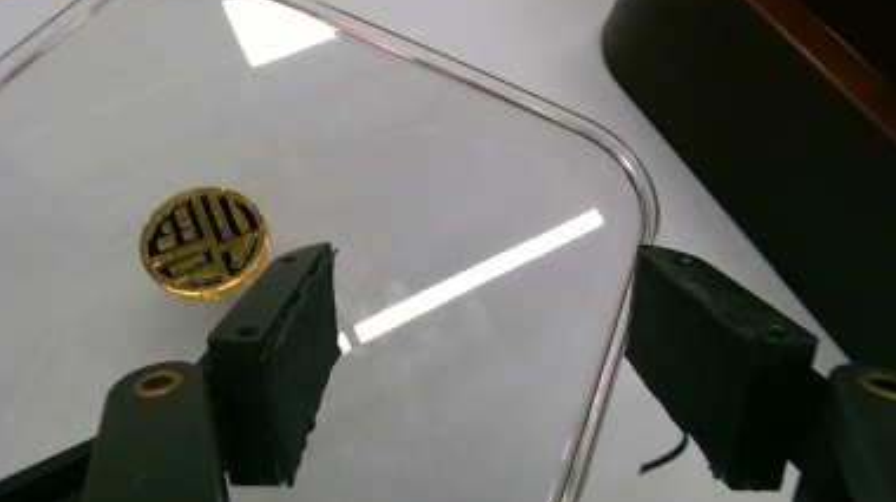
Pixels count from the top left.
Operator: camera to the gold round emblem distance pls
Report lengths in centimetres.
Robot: 13.8 centimetres
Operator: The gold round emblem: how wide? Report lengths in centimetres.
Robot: 3.2 centimetres
